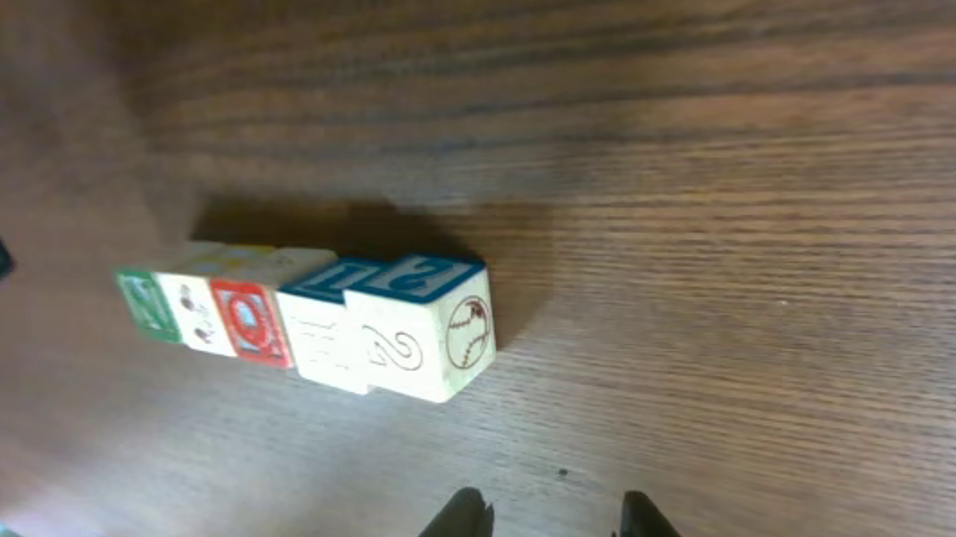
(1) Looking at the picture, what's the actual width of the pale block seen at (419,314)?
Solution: I'd say 3.9 centimetres.
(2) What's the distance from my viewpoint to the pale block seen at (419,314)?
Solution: It's 14.9 centimetres away.
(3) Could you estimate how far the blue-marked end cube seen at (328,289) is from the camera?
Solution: Approximately 17.3 centimetres.
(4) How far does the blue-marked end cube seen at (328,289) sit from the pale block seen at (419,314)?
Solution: I get 4.1 centimetres.
